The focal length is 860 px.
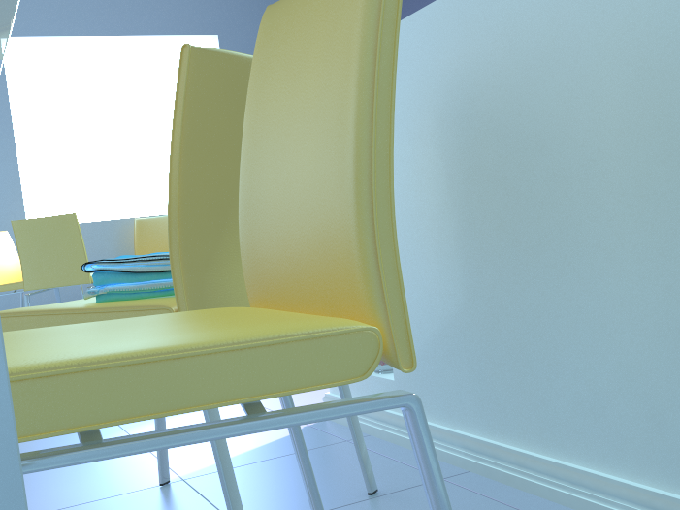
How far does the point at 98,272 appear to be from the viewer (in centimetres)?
128

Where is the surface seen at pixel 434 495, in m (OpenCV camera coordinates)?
(0.07, 0.18, 0.64)

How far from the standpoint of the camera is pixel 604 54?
42.8 inches

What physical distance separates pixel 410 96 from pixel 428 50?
10 centimetres

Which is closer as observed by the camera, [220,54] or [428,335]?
[220,54]

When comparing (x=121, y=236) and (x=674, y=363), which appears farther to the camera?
(x=121, y=236)

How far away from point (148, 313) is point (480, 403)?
60cm

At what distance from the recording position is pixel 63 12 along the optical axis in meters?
5.91

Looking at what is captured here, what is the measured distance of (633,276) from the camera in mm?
1084

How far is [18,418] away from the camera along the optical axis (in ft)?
1.72

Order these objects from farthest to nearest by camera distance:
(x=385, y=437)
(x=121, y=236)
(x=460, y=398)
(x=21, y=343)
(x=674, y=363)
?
(x=121, y=236), (x=385, y=437), (x=460, y=398), (x=674, y=363), (x=21, y=343)

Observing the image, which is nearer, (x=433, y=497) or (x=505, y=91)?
(x=433, y=497)

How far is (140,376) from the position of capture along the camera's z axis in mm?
555

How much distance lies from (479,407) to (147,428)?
3.52 feet

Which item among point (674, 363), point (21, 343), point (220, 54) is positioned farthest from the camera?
point (220, 54)

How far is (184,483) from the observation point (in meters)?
1.64

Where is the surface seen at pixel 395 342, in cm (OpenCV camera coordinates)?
(4, 6, 63)

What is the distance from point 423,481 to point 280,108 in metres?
0.40

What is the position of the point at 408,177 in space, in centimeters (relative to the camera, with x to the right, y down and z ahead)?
(13, -14, 158)

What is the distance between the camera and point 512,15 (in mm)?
1247

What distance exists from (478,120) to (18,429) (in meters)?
0.98

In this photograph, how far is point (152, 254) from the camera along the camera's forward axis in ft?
4.58

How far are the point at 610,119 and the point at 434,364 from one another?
636mm
